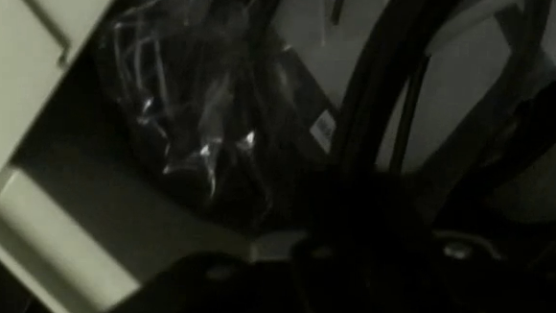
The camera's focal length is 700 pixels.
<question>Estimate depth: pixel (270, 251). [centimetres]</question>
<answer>Its depth is about 13.7 centimetres.</answer>
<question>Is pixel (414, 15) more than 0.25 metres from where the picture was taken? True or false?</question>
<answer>false</answer>
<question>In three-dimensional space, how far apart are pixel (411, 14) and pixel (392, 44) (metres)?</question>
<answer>~0.007 metres</answer>
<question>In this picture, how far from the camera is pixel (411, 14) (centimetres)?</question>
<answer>15.6 centimetres, roughly.</answer>
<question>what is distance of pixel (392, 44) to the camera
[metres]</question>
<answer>Estimated at 0.157 metres.</answer>
